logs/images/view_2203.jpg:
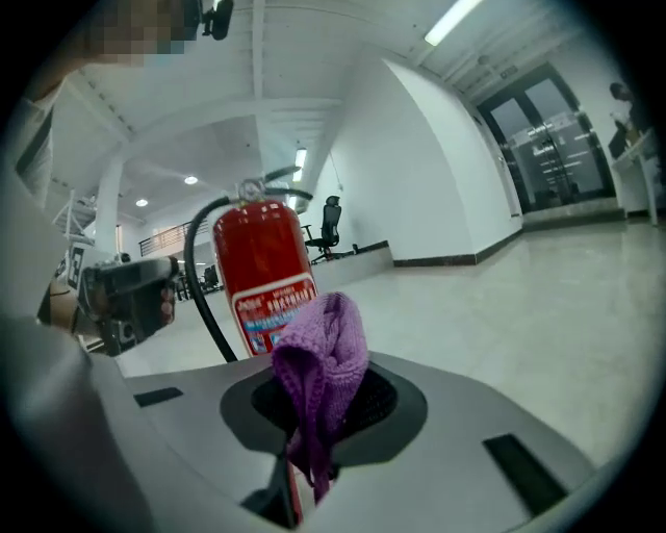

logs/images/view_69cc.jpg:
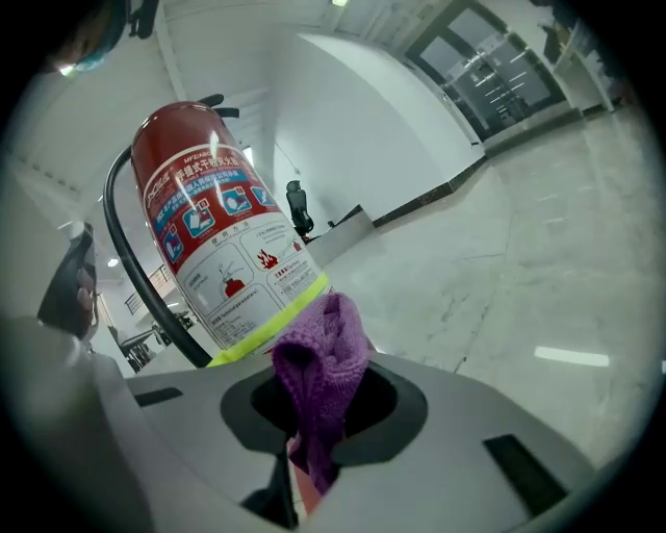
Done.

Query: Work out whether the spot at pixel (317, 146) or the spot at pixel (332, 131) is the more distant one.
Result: The spot at pixel (317, 146).
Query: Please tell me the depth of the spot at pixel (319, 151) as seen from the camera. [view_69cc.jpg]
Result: 1.75 m.
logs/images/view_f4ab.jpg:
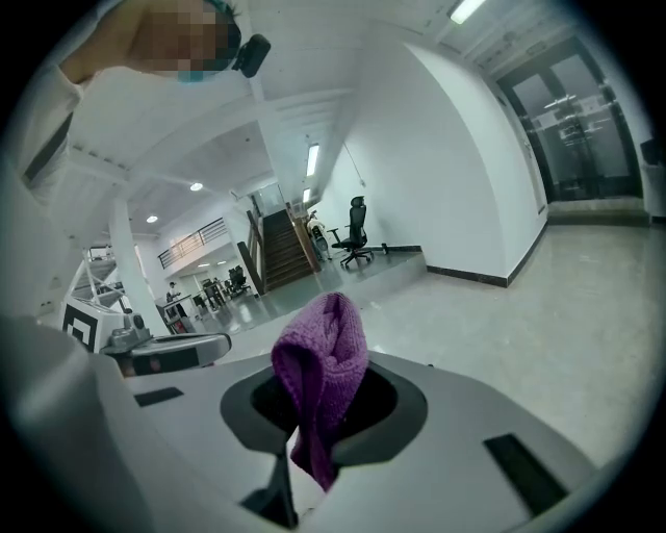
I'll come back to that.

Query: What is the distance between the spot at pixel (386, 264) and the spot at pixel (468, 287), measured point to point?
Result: 0.98 m.
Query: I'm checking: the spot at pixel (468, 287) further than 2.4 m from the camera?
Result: No.
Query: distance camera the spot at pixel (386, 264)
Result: 1.95 m.
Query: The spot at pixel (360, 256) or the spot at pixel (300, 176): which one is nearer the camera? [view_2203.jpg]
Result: The spot at pixel (360, 256).
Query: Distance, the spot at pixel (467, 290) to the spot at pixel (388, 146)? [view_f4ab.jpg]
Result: 1.80 m.
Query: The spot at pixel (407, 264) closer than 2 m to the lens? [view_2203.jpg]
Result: Yes.
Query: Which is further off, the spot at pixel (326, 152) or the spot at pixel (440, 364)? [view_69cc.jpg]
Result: The spot at pixel (326, 152).
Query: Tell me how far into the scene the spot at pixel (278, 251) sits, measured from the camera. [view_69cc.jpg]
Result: 0.14 m.
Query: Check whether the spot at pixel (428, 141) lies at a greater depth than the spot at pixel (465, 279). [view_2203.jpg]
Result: Yes.
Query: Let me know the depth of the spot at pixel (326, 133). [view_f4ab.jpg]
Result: 2.50 m.
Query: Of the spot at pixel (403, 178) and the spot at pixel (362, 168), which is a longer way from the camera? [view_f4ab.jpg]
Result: The spot at pixel (362, 168).
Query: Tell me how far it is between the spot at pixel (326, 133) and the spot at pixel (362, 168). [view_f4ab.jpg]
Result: 1.18 m.
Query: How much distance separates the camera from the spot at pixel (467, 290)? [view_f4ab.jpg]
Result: 1.15 m.
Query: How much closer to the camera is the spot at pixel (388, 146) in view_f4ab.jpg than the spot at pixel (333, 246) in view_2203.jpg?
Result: 1.15 m.
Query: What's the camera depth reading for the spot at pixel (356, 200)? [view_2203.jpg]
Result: 2.34 m.
